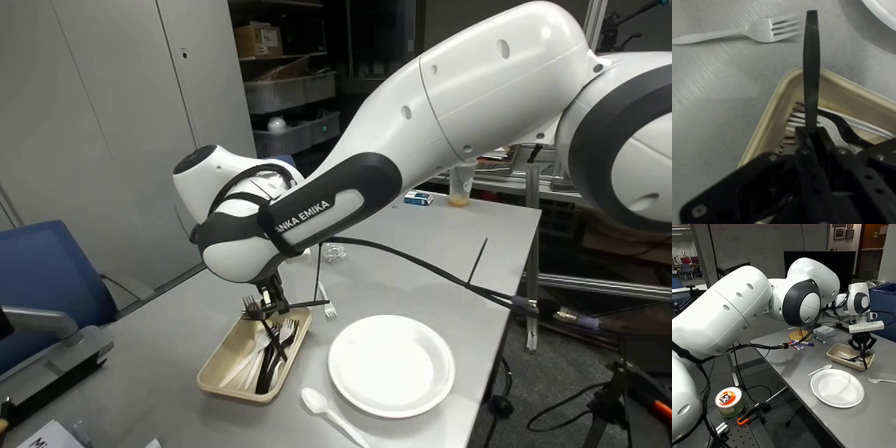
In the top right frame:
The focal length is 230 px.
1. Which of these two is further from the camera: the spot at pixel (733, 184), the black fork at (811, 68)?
The black fork at (811, 68), it's more distant.
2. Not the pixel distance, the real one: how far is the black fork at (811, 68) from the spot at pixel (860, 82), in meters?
About 0.091 m.
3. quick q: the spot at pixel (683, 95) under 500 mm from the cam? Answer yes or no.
yes
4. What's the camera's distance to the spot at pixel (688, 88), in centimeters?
It's about 25.5 cm away.
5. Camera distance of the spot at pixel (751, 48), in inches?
That's 9.5 in.
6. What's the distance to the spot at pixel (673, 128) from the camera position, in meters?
It's roughly 0.263 m from the lens.
